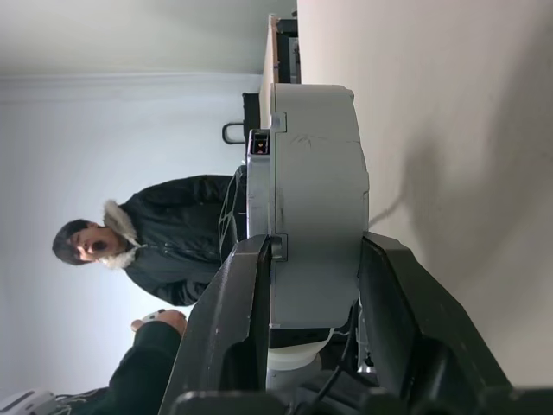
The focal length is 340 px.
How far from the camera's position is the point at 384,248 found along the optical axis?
0.082 metres

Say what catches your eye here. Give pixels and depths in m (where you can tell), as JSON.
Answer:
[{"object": "housing", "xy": [316, 198], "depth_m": 0.092}, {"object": "dark jacket", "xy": [176, 238]}]

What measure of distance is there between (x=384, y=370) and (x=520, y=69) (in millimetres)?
123

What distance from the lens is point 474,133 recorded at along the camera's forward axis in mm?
154

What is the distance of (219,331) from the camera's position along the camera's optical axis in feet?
0.199

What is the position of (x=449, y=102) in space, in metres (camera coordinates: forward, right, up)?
(0.171, 0.090, 0.053)

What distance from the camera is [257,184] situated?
0.108 m

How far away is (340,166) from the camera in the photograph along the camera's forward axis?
96 mm

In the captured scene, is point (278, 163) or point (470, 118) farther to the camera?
point (470, 118)

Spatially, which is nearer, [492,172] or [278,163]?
[278,163]

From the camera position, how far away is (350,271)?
0.097 m

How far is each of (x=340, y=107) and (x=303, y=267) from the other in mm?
53

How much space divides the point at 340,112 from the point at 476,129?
0.082m

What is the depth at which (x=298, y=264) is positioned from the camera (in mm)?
95

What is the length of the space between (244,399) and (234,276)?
2.6 centimetres

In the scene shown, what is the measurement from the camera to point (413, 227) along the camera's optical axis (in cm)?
21.6

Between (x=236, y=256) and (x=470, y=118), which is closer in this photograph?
(x=236, y=256)

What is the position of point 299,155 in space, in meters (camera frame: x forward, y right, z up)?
(0.098, 0.008, 0.015)
